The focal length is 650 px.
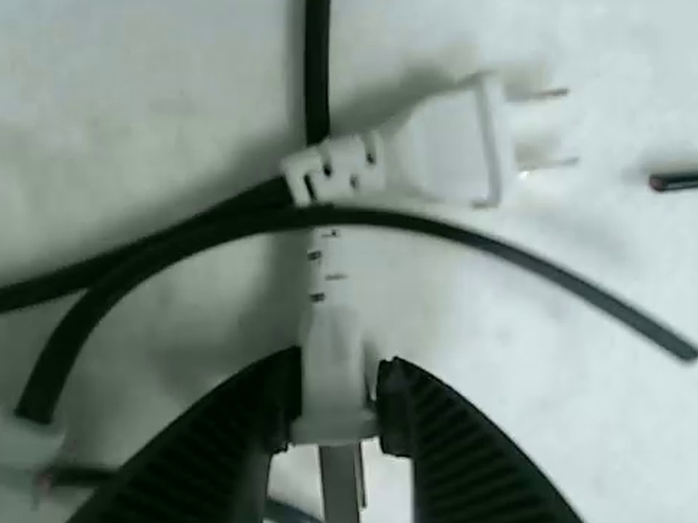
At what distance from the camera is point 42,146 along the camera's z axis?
0.390 ft

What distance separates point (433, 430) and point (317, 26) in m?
0.075

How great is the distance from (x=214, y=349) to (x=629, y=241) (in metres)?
0.089

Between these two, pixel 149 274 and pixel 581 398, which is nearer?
pixel 149 274

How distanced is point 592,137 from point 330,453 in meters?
0.082

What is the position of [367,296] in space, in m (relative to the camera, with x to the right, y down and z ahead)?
(0.004, 0.007, 0.130)

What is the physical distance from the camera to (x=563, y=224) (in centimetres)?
13.4

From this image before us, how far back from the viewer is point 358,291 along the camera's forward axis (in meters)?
0.130

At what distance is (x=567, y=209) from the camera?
0.439 feet

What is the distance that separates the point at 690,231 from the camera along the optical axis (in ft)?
0.453

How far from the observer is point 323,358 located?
11.9 centimetres

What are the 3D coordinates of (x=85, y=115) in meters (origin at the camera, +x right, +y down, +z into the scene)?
(-0.047, -0.026, 0.119)

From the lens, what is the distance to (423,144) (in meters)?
0.120

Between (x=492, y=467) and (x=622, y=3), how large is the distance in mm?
95

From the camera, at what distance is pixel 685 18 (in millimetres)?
133

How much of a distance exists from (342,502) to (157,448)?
3.9cm

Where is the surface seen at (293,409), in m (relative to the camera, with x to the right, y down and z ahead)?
(-0.010, 0.027, 0.120)

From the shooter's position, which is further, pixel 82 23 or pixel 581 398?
pixel 581 398

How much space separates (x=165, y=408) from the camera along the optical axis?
12.8 cm
